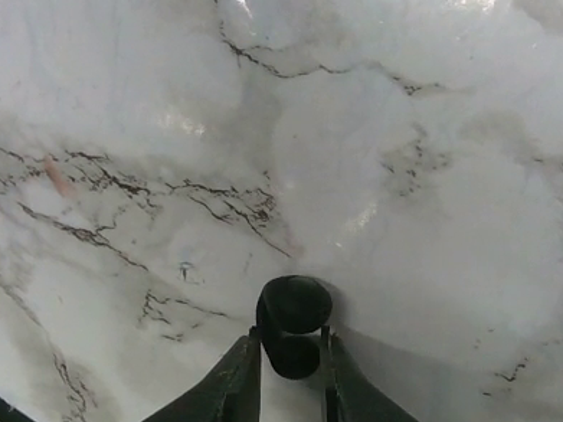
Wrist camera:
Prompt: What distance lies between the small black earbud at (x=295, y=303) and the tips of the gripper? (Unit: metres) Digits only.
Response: 0.013

